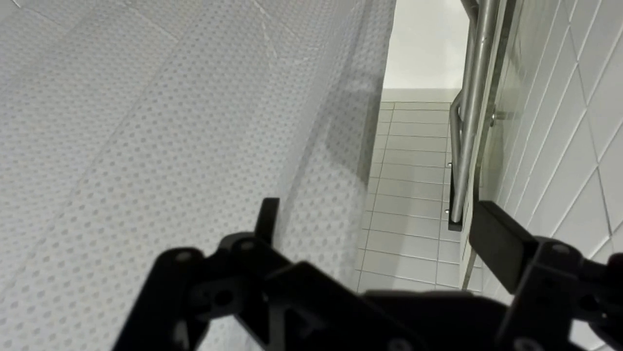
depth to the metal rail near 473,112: 73.9 centimeters
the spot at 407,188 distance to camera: 140.4 centimeters
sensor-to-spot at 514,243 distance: 12.8 centimeters
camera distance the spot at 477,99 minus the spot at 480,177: -11.8 centimeters
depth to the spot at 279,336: 9.9 centimeters
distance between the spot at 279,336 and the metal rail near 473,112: 74.7 centimeters
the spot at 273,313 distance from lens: 9.6 centimeters
